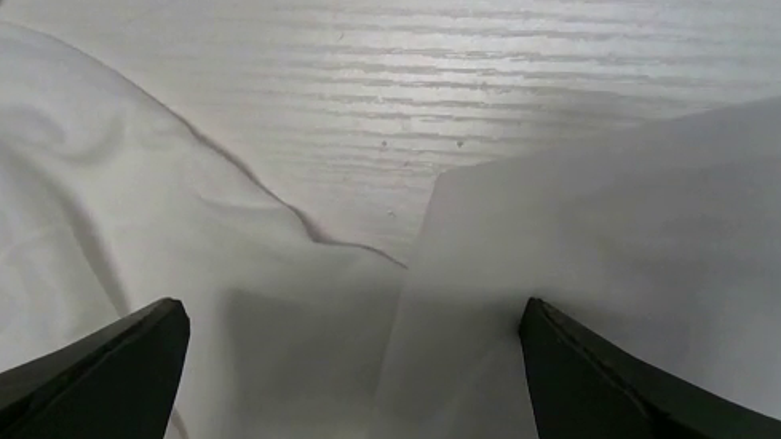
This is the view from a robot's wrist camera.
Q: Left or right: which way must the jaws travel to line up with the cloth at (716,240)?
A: right
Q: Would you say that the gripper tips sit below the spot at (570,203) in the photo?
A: yes
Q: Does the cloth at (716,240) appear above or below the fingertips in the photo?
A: above
